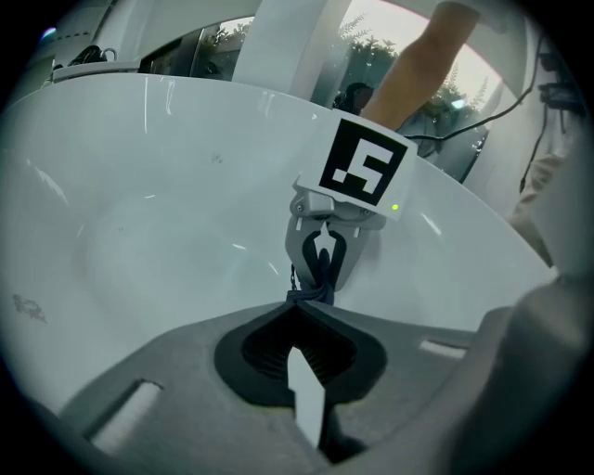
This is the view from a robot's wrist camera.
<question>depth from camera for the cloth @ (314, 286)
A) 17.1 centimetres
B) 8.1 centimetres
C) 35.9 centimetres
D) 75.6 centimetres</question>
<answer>A)</answer>
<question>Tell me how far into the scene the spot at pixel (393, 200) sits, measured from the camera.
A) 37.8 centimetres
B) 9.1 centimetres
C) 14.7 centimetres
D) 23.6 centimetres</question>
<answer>B)</answer>
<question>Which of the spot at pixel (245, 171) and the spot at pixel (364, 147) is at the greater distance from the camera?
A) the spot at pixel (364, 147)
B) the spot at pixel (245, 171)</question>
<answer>B)</answer>
